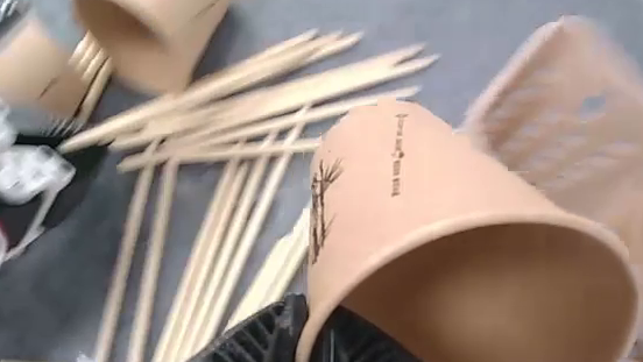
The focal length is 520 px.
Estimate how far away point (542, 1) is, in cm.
41.2
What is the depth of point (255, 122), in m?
0.34
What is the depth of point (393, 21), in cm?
38.3
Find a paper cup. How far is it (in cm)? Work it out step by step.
Pixel: (152, 8)
Edge pixels: (79, 20), (220, 20)
Size in pixels = 220 - 79 = 141 px
Actual size: about 8.0 cm
Distance = focal length * actual size / size in pixels = 520 * 8.0 / 141 = 29.5 cm
